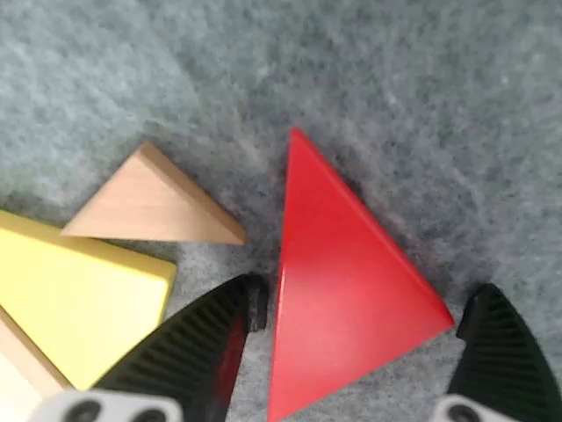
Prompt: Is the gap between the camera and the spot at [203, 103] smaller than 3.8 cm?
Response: nope

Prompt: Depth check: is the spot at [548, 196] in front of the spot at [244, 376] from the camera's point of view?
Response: yep

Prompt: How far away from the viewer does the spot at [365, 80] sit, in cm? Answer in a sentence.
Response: That's 9.2 cm.

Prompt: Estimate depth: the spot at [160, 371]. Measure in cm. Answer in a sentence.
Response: The depth is 8.3 cm.

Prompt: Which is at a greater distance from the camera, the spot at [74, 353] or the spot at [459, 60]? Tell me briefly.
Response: the spot at [74, 353]

